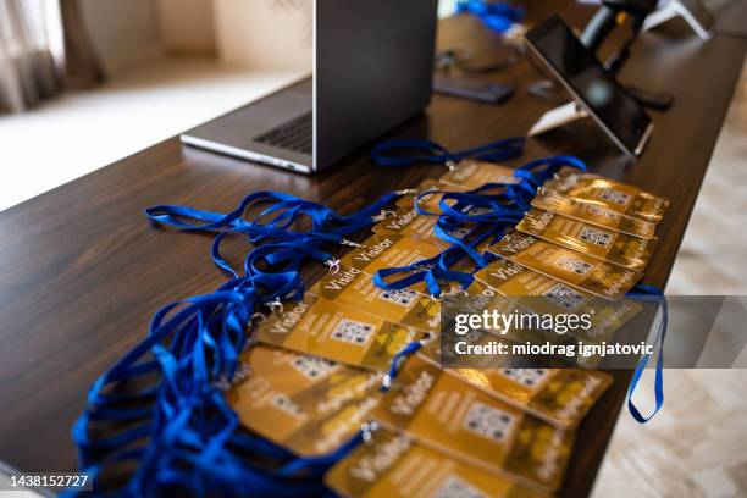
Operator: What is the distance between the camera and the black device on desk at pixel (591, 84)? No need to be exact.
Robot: It's roughly 1150 mm from the lens.
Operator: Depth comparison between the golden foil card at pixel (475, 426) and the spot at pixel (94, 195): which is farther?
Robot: The spot at pixel (94, 195) is more distant.
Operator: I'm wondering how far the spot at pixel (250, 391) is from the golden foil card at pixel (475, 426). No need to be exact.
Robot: About 166 mm apart.
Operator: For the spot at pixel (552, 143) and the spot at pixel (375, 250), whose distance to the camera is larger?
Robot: The spot at pixel (552, 143), by depth.
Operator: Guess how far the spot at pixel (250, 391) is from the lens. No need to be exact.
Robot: It's about 736 mm away.
